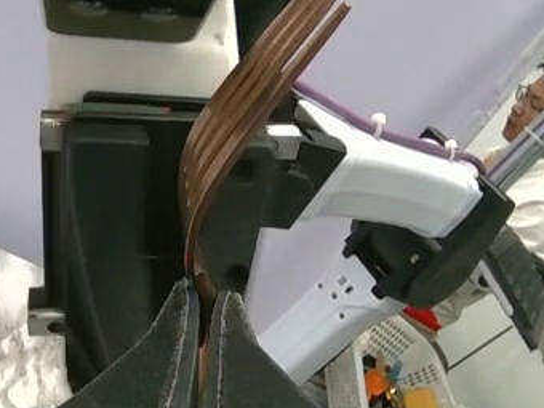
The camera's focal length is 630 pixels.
Question: the depth at the spot at pixel 336,141? Tell me briefly.
Answer: Roughly 13.6 inches from the viewpoint.

Question: need distance the spot at pixel 128,194 to the spot at pixel 336,141
Tell me briefly.
Answer: Just about 7.2 inches.

Question: If you measured from the camera, would the spot at pixel 418,63 or the spot at pixel 181,351 be closer? Tell me briefly.
Answer: The spot at pixel 181,351 is in front.

Question: depth of the spot at pixel 453,101
Tell me briefly.
Answer: Its depth is about 32.3 inches.

Question: What's the distance to the spot at pixel 128,194 from the camera position? Tell me briefly.
Answer: Approximately 7.2 inches.

